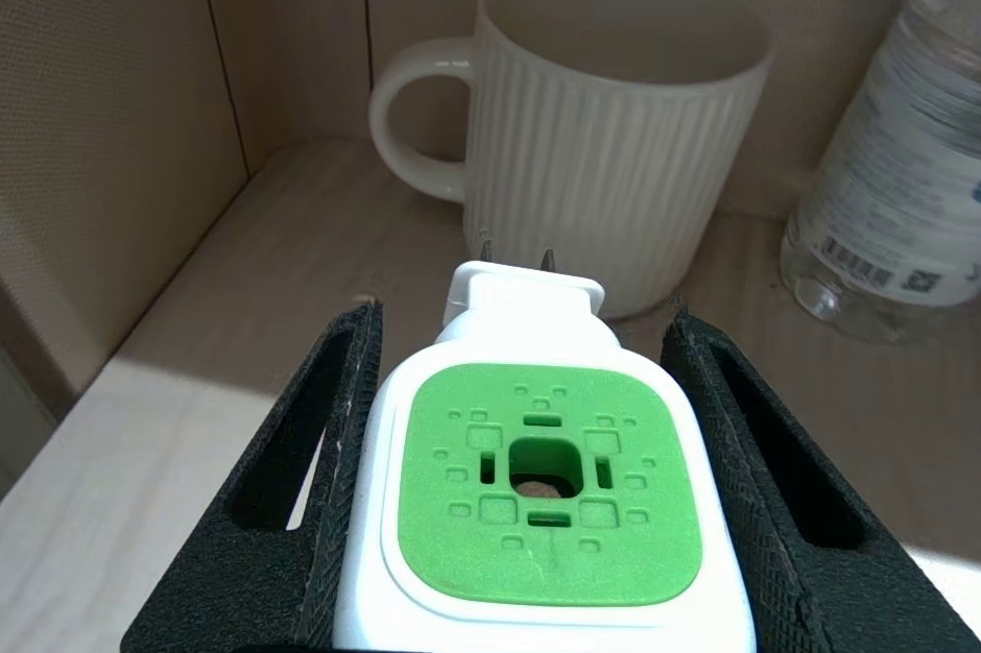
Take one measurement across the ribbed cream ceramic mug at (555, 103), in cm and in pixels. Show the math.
Actual size ~ 11.0 cm
Edges: (421, 43), (726, 180)
Apparent size = sqrt((726 - 421)**2 + (180 - 43)**2) = 334 px
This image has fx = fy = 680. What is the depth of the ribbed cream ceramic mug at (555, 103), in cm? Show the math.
Depth = focal length * actual size / apparent size = 680 * 11.0 / 334 = 22.4 cm
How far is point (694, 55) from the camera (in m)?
0.23
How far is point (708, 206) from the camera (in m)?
0.23
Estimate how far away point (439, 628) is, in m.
0.07
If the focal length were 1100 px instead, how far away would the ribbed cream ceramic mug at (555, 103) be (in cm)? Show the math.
Depth = focal length * actual size / apparent size = 1100 * 11.0 / 334 = 36.2 cm
